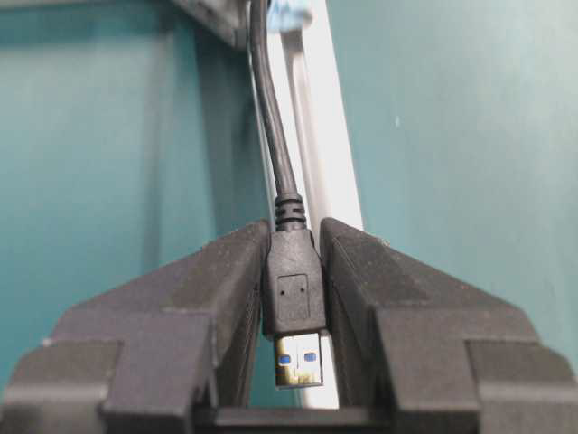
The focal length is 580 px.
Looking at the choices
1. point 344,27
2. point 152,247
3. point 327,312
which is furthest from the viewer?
point 344,27

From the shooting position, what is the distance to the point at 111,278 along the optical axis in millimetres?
217

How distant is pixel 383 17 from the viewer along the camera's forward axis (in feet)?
0.829

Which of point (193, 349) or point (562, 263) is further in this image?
point (562, 263)

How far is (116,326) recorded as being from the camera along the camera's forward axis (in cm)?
8.2

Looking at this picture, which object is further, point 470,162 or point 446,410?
point 470,162

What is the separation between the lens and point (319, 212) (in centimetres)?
20.1

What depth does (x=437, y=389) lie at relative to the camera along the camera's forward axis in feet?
0.234

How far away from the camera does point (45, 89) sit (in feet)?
0.760

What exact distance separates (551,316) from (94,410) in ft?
0.680

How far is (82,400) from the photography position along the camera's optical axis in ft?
0.217

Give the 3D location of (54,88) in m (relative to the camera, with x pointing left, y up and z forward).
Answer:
(0.091, 0.051, 0.232)

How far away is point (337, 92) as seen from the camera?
0.214 m

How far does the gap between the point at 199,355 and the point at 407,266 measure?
0.055 metres

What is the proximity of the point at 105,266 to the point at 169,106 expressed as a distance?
69 mm

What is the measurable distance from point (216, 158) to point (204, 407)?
0.530ft

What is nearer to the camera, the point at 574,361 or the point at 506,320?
the point at 506,320

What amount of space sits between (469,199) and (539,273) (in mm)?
40

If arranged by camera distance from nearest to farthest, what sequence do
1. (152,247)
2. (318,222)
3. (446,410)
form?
1. (446,410)
2. (318,222)
3. (152,247)

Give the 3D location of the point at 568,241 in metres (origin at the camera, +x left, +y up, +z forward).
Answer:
(-0.118, -0.012, 0.234)

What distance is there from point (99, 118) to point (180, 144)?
0.034 metres

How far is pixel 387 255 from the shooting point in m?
0.118

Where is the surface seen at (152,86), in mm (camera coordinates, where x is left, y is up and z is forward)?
(52, 52, 236)
